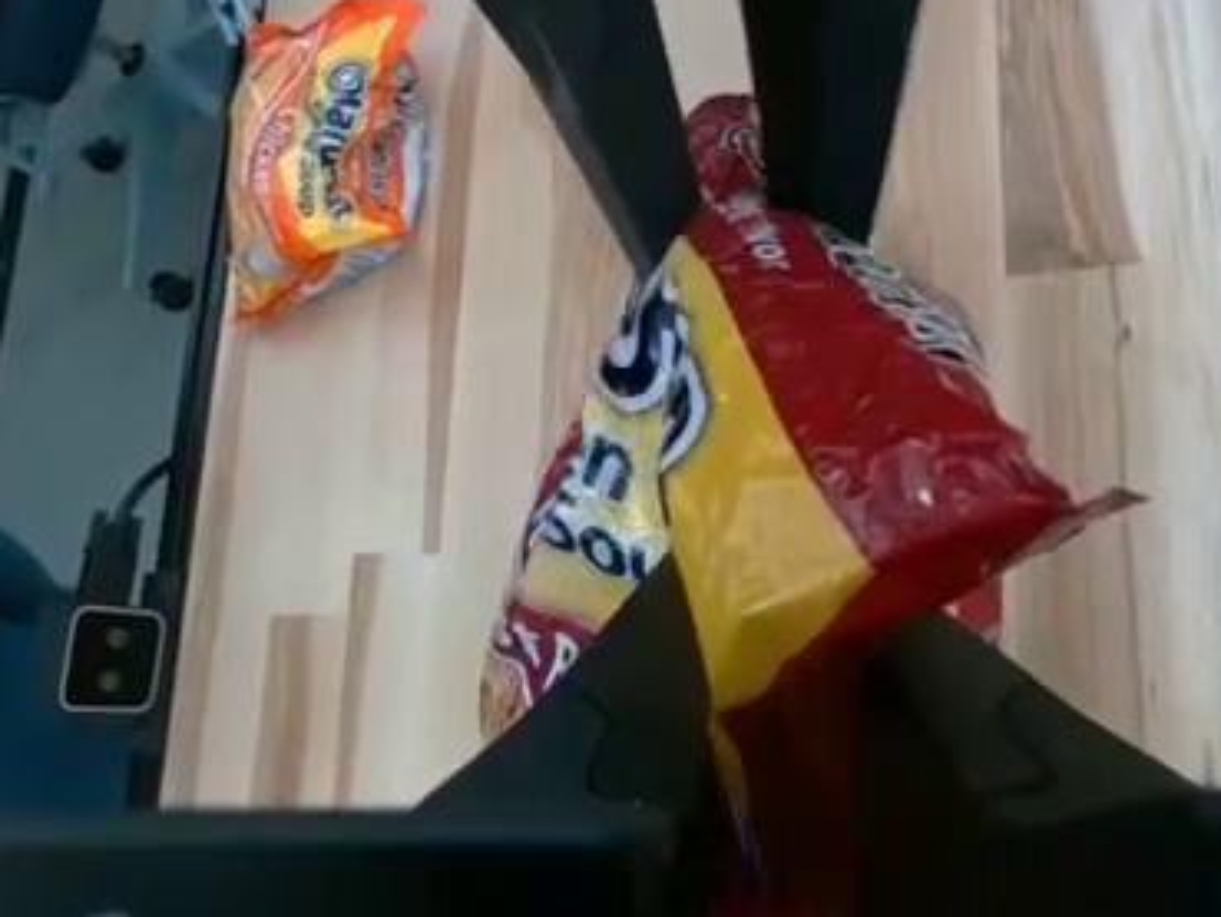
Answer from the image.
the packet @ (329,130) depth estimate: 45cm
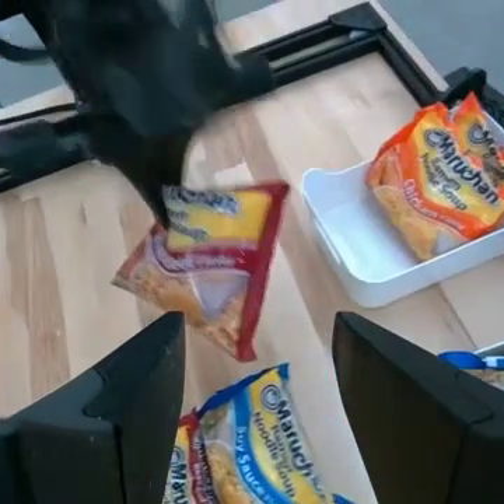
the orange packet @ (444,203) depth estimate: 41cm
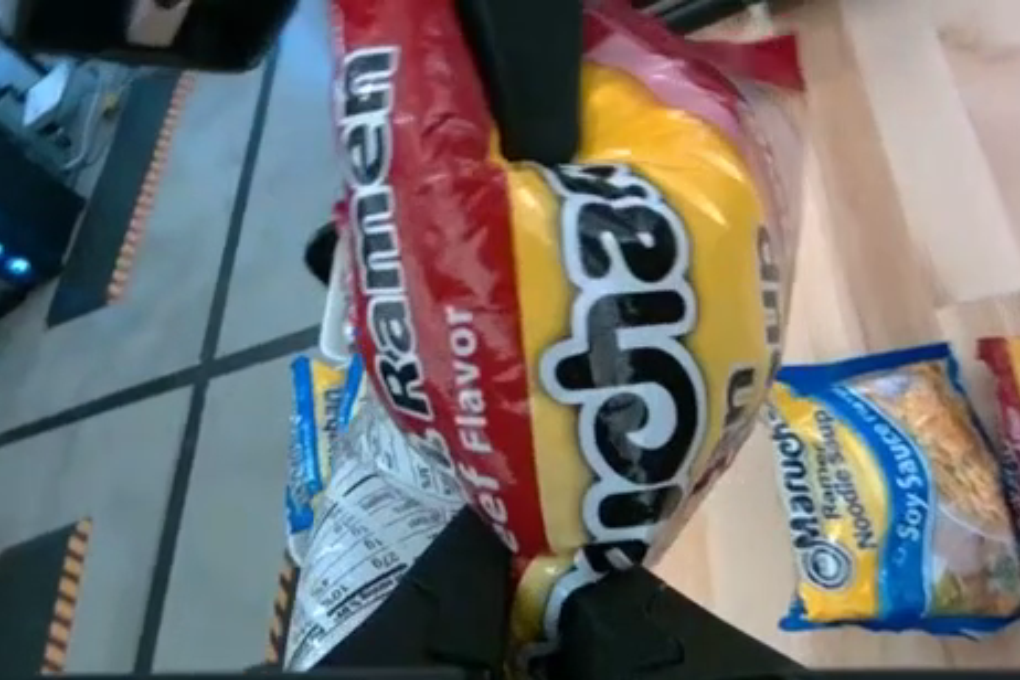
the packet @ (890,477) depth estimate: 32cm
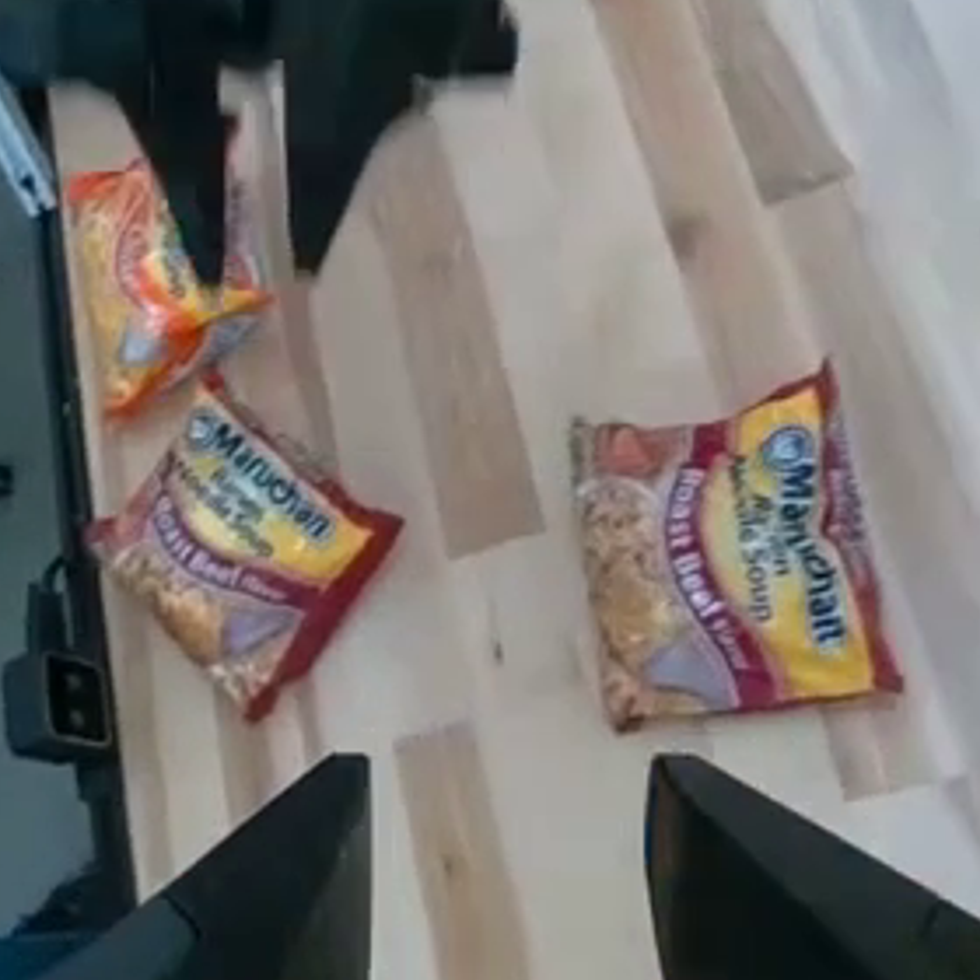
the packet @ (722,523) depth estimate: 44cm
